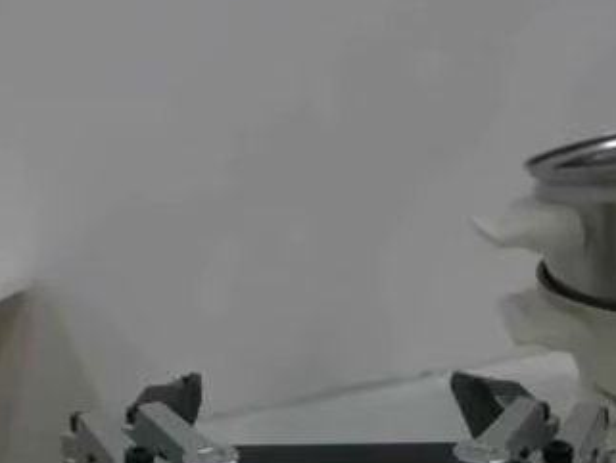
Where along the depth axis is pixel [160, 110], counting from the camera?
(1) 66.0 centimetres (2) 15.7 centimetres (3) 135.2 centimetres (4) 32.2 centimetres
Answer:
(1) 66.0 centimetres
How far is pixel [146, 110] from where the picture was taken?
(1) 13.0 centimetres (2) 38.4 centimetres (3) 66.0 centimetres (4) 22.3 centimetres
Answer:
(3) 66.0 centimetres
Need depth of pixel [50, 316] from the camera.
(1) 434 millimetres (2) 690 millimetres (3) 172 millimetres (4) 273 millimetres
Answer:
(2) 690 millimetres
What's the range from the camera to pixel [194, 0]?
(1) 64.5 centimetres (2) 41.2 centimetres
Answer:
(1) 64.5 centimetres
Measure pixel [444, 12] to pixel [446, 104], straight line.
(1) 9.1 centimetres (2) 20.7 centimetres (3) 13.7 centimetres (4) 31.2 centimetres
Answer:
(1) 9.1 centimetres
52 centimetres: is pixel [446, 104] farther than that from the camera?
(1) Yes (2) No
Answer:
(1) Yes
